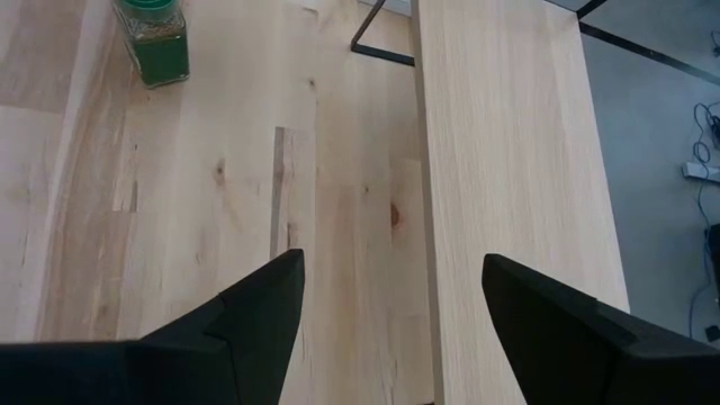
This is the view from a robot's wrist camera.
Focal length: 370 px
The point at column 429, row 367 is at a depth of 39.1 centimetres.
Judging by eye, the point at column 194, row 50 is 36.7 centimetres from the camera.
In camera coordinates, the point at column 702, row 250 has a depth of 188.9 centimetres.
The scene depth at the point at column 600, row 304 is 7.4 centimetres.
